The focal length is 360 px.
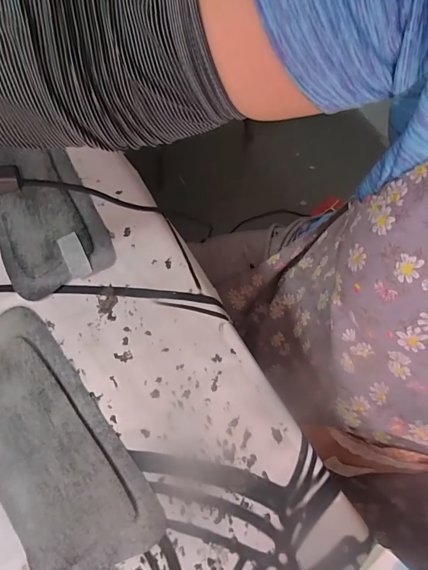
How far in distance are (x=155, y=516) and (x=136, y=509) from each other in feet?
0.051

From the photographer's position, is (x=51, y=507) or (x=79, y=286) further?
(x=79, y=286)

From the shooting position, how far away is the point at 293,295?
473 millimetres

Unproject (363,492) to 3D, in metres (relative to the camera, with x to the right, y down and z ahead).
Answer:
(0.185, 0.260, 0.432)

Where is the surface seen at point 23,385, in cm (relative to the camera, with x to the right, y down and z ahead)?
(-16.2, 8.7, 30.9)

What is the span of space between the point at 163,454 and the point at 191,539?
65 mm

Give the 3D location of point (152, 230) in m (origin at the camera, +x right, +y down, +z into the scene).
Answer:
(-0.062, -0.053, 0.370)

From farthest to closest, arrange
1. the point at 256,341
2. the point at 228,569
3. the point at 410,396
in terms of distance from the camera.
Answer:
the point at 256,341, the point at 410,396, the point at 228,569

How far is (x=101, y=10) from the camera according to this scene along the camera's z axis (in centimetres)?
20.4

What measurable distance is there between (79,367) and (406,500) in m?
0.398

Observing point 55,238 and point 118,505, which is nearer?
point 118,505

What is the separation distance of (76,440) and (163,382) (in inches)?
3.26

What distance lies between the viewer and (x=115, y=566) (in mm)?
262

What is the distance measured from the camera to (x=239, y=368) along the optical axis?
316 mm

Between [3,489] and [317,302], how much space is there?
341mm

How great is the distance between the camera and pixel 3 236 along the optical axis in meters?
0.368

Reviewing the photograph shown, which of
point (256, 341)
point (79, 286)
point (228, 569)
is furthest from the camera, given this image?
point (256, 341)

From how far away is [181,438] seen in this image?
0.298m

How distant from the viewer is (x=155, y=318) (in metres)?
0.336

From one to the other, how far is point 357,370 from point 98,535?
0.254 meters

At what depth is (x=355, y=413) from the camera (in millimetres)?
329

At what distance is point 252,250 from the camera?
568 millimetres
